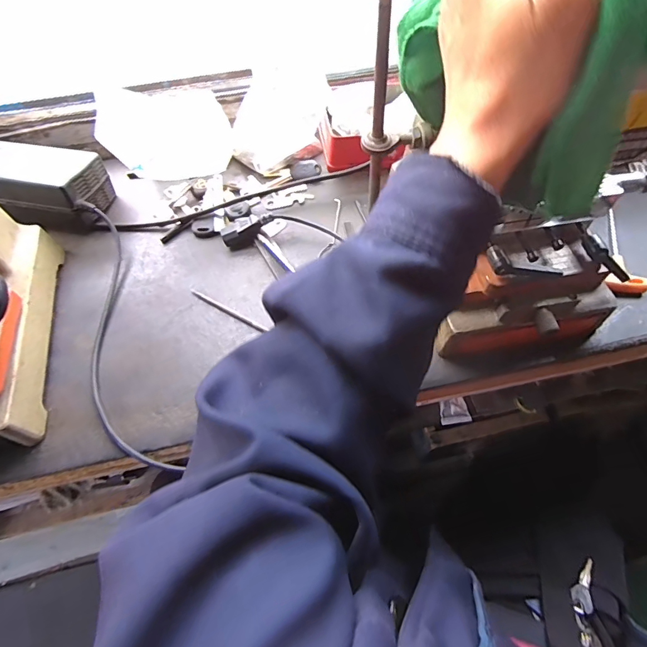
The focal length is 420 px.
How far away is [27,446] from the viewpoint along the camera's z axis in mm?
349

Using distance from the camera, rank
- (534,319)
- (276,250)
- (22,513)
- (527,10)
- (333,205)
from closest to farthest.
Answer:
(527,10) < (534,319) < (276,250) < (333,205) < (22,513)

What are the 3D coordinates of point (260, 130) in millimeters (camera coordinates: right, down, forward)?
(-74, -227, 495)

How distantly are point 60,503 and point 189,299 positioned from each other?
409 mm

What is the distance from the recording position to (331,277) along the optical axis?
0.231 m

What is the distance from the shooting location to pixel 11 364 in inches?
13.54

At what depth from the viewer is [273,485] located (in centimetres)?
19.8

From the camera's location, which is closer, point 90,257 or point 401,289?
point 401,289

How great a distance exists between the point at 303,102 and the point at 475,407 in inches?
17.89

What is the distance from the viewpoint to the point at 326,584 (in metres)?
0.179

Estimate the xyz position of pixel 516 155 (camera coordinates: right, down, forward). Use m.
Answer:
(0.099, -0.086, 0.216)

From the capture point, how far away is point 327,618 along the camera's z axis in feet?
0.558

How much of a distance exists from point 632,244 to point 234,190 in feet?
1.462

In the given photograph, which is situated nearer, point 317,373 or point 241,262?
point 317,373

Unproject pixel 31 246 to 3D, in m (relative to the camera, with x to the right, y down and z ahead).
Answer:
(-0.291, -0.076, 0.421)

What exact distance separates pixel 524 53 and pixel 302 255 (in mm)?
279

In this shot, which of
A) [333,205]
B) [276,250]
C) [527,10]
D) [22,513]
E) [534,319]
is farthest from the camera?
[22,513]

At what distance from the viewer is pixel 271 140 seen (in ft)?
1.628

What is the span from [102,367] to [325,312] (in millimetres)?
263

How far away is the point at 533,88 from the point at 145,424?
1.172 feet

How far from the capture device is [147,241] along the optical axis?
0.465 meters

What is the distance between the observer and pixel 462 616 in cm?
23.6
